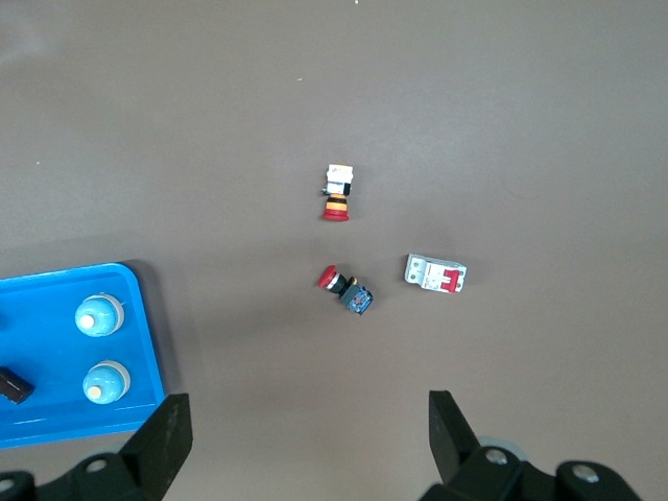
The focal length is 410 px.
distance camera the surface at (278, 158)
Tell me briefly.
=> About 58.2 centimetres.
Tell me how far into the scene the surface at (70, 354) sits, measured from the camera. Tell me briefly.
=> Somewhere near 63.3 centimetres.
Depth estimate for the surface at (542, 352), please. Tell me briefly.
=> 61.5 centimetres from the camera.
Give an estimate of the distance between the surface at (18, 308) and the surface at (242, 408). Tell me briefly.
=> The distance is about 38.2 centimetres.
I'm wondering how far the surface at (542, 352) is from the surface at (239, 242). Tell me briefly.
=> About 49.0 centimetres, straight-line.
